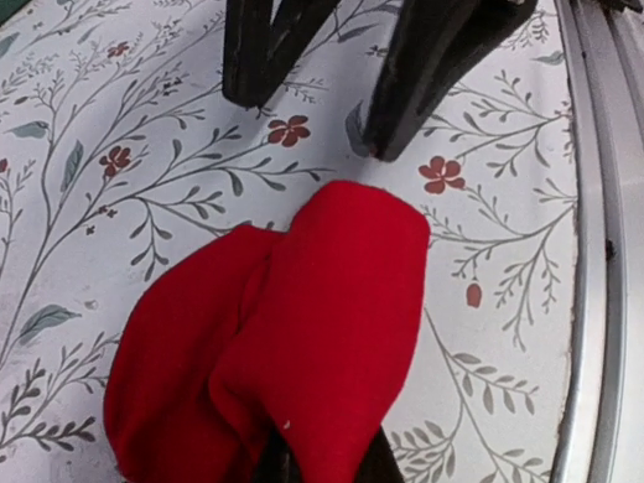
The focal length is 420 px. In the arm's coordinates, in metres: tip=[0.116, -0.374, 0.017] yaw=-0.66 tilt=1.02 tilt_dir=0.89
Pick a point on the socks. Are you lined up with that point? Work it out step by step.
Socks: pixel (286, 337)
Where the gripper would land if lowered straight down: (327, 433)
Gap right in the picture: about -0.010 m
Gap up in the picture: about 0.019 m
Picture right, in the arm's axes = (cos(yaw), sin(yaw)) = (cos(-0.66), sin(-0.66)) = (0.790, -0.613)
Picture up, in the arm's axes = (-sin(yaw), cos(yaw)) = (0.613, 0.790)
Move = gap right * picture right + gap up * picture up = -0.010 * (0.790, -0.613) + 0.019 * (0.613, 0.790) = (0.004, 0.021) m
Goal = tip + move = (0.116, -0.374) + (0.004, 0.021) = (0.120, -0.353) m
Distance to move = sqrt(0.004^2 + 0.021^2) = 0.021 m
Lined up (within 0.02 m)? 0.021 >= 0.02, so no
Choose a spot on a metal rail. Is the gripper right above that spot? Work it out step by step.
Metal rail: pixel (639, 300)
Where the gripper would land if lowered straight down: (327, 433)
Gap right in the picture: about 0.116 m
Gap up in the picture: about 0.036 m
Picture right, in the arm's axes = (cos(yaw), sin(yaw)) = (cos(-0.66), sin(-0.66)) = (0.790, -0.613)
Picture up, in the arm's axes = (-sin(yaw), cos(yaw)) = (0.613, 0.790)
Move = gap right * picture right + gap up * picture up = 0.116 * (0.790, -0.613) + 0.036 * (0.613, 0.790) = (0.114, -0.043) m
Goal = tip + move = (0.116, -0.374) + (0.114, -0.043) = (0.230, -0.417) m
Distance to move = sqrt(0.114^2 + (-0.043)^2) = 0.122 m
Lined up (within 0.02 m)? 0.122 >= 0.02, so no
